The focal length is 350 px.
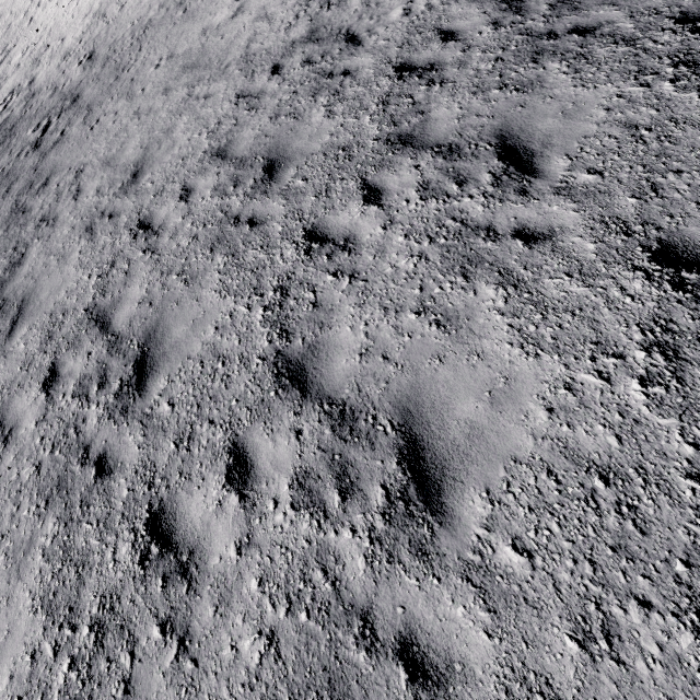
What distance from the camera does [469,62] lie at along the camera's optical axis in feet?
19.4

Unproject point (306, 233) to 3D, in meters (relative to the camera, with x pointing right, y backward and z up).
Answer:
(-0.64, -5.21, 1.74)

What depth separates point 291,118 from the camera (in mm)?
7047

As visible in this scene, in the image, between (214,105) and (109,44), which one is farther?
(109,44)

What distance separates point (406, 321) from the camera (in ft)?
12.9

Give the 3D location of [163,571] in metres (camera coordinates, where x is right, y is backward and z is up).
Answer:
(-1.86, -3.49, -2.21)

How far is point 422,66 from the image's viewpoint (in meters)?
6.35

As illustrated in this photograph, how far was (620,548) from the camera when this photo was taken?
8.14 feet

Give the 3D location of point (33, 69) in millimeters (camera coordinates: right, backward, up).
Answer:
(-15874, -17547, 14065)

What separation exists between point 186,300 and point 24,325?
391cm

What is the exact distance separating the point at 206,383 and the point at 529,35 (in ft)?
24.3

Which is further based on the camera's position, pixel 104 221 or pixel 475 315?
pixel 104 221

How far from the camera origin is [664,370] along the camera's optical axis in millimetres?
2904

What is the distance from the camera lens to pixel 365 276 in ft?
14.6

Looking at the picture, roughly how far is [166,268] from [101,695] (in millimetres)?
5375

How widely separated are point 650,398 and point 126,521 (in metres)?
5.27

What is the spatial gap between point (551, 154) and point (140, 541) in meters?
6.57

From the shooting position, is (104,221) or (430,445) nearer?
(430,445)

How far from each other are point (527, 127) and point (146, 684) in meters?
7.47

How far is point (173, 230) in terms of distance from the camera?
21.3 ft

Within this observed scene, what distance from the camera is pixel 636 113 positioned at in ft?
14.0

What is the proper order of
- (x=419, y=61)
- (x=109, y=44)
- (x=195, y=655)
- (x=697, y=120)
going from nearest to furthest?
(x=195, y=655), (x=697, y=120), (x=419, y=61), (x=109, y=44)

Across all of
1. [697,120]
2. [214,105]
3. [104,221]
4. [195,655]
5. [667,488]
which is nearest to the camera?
[667,488]
